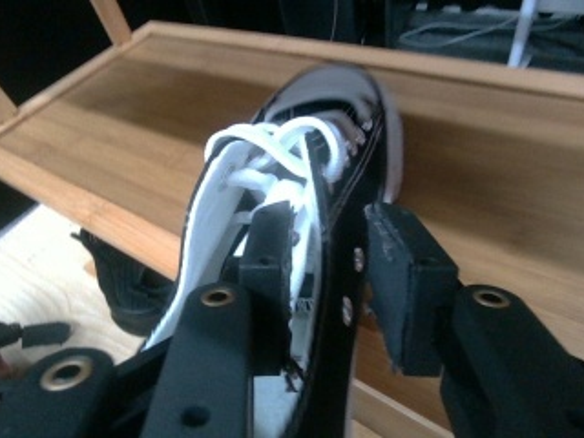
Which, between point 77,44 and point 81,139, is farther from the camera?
point 77,44

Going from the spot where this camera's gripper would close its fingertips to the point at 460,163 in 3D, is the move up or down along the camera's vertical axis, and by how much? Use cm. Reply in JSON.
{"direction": "up", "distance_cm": 3.7}

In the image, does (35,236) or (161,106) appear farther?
(35,236)

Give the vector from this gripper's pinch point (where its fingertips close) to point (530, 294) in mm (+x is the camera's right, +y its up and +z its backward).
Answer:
(90, -25, -51)

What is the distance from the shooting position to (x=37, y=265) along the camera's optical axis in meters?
0.493

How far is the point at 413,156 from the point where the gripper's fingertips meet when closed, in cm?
14.1

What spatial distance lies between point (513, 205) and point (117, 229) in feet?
0.709

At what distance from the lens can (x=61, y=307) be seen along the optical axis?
442 mm

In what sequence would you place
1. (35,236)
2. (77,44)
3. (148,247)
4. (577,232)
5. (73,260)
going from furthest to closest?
(77,44) → (35,236) → (73,260) → (148,247) → (577,232)

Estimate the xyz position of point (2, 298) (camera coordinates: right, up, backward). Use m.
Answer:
(-0.344, -0.094, -0.467)

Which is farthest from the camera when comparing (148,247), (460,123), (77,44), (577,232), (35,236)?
(77,44)

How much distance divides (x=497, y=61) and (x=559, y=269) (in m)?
1.819

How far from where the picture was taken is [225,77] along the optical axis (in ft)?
1.097

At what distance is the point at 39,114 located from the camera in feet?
1.157

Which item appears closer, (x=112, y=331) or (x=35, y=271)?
(x=112, y=331)

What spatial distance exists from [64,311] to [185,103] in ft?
0.926

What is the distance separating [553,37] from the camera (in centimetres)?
167.8

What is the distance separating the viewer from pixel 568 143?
214 millimetres

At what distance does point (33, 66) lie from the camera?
2.383 feet

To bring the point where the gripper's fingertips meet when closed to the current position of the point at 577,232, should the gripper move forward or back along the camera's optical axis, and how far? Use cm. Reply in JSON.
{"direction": "forward", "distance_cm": 6.6}

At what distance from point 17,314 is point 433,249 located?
51.3 cm

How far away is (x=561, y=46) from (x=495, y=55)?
0.246 metres

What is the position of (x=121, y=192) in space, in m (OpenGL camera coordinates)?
(-0.111, 0.017, -0.257)

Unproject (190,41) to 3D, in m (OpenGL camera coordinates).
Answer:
(-0.102, 0.179, -0.397)

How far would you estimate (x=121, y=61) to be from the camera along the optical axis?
39.5 cm

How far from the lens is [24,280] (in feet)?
1.579

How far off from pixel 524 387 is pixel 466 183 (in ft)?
0.575
